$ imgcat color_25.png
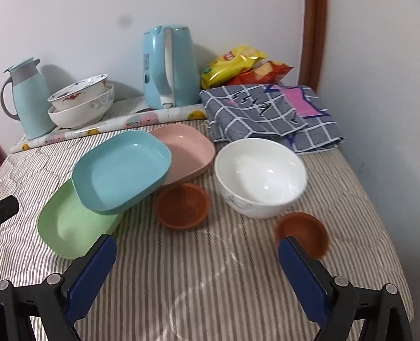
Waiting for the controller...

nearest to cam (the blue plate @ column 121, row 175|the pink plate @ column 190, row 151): The blue plate.
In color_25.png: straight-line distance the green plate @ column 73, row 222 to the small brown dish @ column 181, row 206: 0.174 metres.
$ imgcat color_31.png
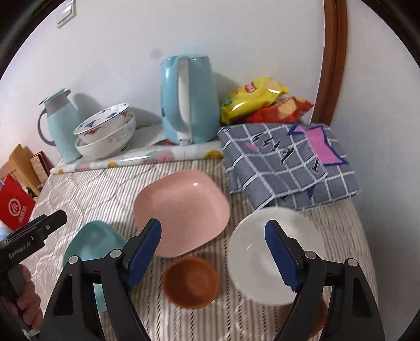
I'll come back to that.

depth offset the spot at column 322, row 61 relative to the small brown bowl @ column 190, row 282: 0.136 metres.
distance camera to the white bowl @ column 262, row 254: 0.192 metres.
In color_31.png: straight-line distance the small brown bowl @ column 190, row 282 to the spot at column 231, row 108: 0.359 metres.
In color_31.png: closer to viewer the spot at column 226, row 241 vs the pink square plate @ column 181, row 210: The spot at column 226, row 241.
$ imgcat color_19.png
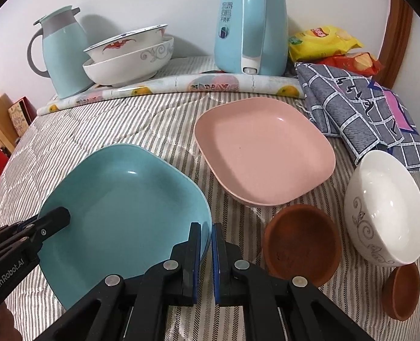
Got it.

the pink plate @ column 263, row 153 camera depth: 0.213 metres.
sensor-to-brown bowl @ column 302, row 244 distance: 0.141 metres.
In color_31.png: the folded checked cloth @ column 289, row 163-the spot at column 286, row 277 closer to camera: The spot at column 286, row 277.
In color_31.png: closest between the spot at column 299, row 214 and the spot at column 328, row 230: The spot at column 299, row 214.
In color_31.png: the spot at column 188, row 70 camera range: 0.255 metres.
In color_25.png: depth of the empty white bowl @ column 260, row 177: 0.296 metres.
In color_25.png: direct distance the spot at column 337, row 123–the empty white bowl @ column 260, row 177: 0.400 metres.
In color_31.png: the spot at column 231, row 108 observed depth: 0.357 metres.
